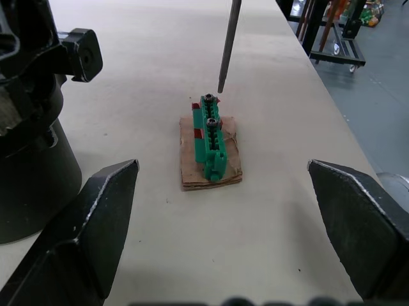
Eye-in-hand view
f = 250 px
camera-to-point at (200, 233) distance: 95 millimetres
point-to-point distance the green screw holder located at (211, 141)–the point at (200, 233): 40 millimetres
range to the green screw holder located at (211, 141): 112 millimetres
the point at (95, 44) depth value: 74 millimetres
distance to the point at (311, 16) minus distance to the point at (230, 220): 701 millimetres
depth to the point at (78, 182): 106 millimetres
